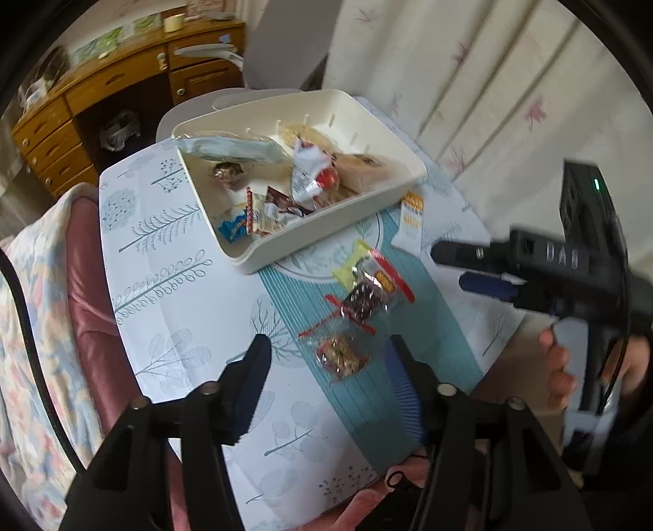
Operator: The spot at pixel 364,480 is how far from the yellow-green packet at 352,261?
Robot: About 30.2 cm
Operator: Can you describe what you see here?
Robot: A table with a leaf-patterned cover holds a white bin of packaged snacks, with more packets lying beside it and a person's hand holding a device at the right.
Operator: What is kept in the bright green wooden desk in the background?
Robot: The wooden desk is brown, not bright green, and its drawers are closed, so you can't see what they hold.
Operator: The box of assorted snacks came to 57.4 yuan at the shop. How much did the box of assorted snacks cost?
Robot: 57.4 yuan
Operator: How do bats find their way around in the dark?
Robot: Many bats use echolocation, making sounds and listening for the echoes.
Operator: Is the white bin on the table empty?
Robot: No, it isn't.
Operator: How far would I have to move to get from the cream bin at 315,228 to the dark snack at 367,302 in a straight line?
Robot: About 11.1 cm
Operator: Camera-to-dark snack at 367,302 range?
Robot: About 31.1 cm
